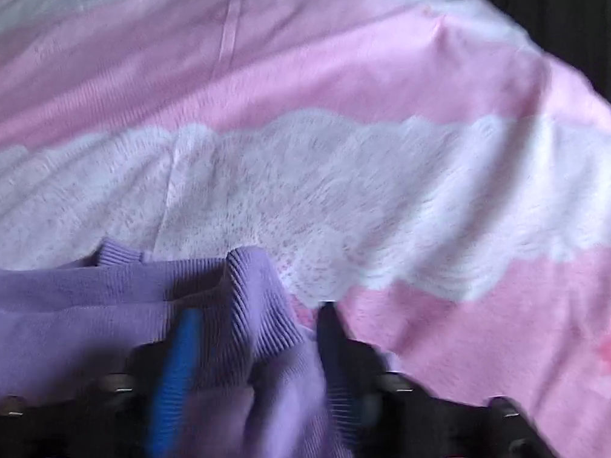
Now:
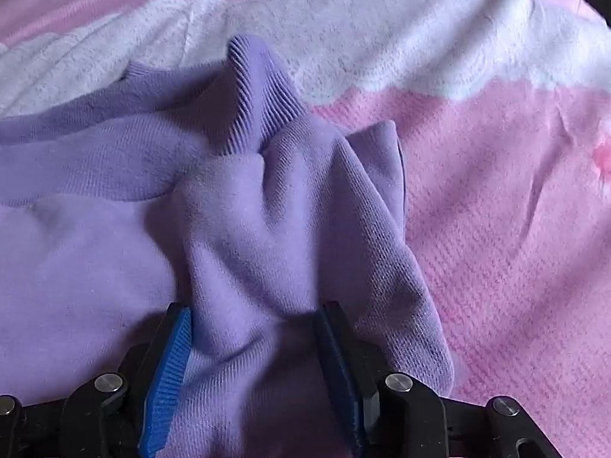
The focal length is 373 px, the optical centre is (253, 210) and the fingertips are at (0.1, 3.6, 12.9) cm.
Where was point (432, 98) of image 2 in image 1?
[444, 303]
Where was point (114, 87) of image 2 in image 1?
[85, 271]
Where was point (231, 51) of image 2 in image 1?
[229, 267]
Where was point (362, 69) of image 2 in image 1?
[369, 260]
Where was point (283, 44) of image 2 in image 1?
[280, 217]
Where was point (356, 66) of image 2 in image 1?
[363, 255]
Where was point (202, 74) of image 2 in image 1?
[188, 274]
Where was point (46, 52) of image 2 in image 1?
[15, 175]
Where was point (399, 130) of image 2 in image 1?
[403, 351]
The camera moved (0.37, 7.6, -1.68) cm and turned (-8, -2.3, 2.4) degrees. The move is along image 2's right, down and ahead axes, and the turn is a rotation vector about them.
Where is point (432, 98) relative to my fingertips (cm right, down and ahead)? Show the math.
Match in image 1: (444, 303)
Lens distortion: too large to triangulate
Depth ~ 17.2 cm
Right of the camera ~ 9.4 cm
Down from the camera ~ -5.9 cm
Offset = (right, down, depth) - fingertips = (9.4, -5.9, 17.2) - (0.1, 3.6, 12.9) = (9.3, -9.5, 4.3) cm
Would closing now pinch that exact spot? no
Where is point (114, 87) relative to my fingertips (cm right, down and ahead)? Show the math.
Match in image 1: (85, 271)
Lens distortion: too large to triangulate
Depth ~ 18.3 cm
Right of the camera ~ -7.5 cm
Down from the camera ~ -6.6 cm
Offset = (right, down, depth) - fingertips = (-7.5, -6.6, 18.3) - (0.1, 3.6, 12.9) = (-7.6, -10.2, 5.4) cm
Would closing now pinch that exact spot? no
